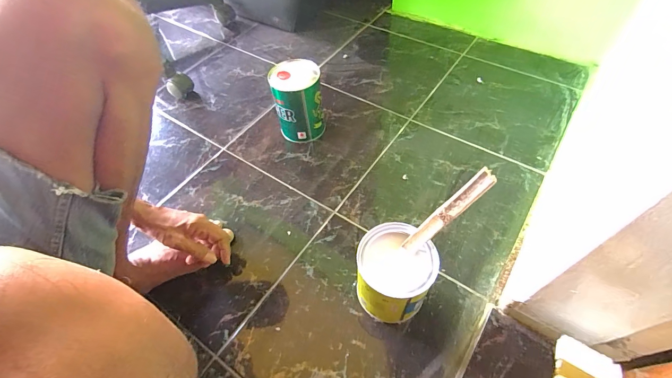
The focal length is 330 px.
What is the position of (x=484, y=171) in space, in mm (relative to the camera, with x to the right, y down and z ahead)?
(170, -20, 377)

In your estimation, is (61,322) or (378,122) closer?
(61,322)

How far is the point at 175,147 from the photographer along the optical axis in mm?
742

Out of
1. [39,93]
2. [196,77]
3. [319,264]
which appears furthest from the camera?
[196,77]

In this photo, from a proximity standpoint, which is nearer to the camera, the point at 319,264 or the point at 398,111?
the point at 319,264

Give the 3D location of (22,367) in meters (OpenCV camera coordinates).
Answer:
(-0.093, 0.053, 0.099)

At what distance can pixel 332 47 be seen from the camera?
0.947m

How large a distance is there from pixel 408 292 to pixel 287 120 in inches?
17.24

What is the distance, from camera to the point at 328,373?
0.462 meters

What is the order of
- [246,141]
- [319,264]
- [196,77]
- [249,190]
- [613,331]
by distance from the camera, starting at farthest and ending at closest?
[196,77]
[246,141]
[249,190]
[319,264]
[613,331]

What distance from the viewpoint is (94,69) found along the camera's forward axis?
28.1 cm

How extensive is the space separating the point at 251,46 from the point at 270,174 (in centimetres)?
51.0

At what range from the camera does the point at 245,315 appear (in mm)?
518

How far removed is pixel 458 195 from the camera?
1.321 ft

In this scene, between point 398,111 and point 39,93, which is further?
point 398,111

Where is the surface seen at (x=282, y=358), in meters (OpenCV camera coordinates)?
(-0.077, 0.247, 0.477)

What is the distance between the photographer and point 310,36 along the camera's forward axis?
38.82 inches

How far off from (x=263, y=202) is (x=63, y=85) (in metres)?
0.389

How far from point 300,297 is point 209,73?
68.7 centimetres

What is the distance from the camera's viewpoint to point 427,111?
769mm

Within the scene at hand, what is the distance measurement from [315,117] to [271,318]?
401mm

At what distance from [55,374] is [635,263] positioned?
393 mm

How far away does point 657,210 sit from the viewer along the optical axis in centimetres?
24.1
